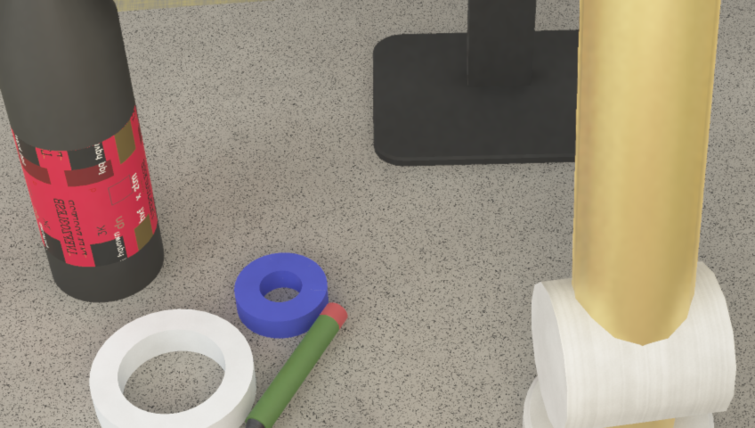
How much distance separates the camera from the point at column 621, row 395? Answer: 84.3 centimetres
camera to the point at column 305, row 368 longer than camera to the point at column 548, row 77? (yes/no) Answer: No
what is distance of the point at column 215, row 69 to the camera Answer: 126.2 centimetres
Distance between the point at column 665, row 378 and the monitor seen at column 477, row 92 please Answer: 43.3 centimetres
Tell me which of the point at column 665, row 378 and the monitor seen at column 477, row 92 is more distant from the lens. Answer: The monitor seen at column 477, row 92
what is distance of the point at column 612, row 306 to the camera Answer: 82.6 centimetres
